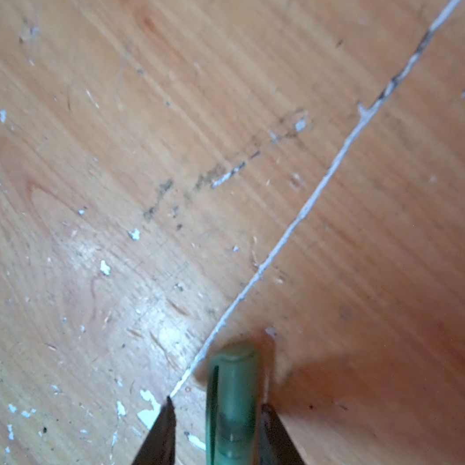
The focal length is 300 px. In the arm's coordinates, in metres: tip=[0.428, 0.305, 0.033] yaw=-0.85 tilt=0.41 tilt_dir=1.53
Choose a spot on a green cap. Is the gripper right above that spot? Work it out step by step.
Green cap: pixel (232, 431)
Going straight down, the gripper lands at: (214, 417)
Error right in the picture ~ 0.007 m
Error up in the picture ~ -0.003 m
Picture right, in the arm's axes = (cos(yaw), sin(yaw)) = (cos(-0.85), sin(-0.85)) = (0.660, -0.751)
Picture up, in the arm's axes = (-sin(yaw), cos(yaw)) = (0.751, 0.660)
Move = error right * picture right + error up * picture up = 0.007 * (0.660, -0.751) + (-0.003) * (0.751, 0.660) = (0.002, -0.007) m
New position = tip + move = (0.428, 0.305) + (0.002, -0.007) = (0.430, 0.298) m
Distance to move = sqrt(0.002**2 + (-0.007)**2) = 0.007 m
Lined up (within 0.02 m)? 0.007 < 0.02, so yes
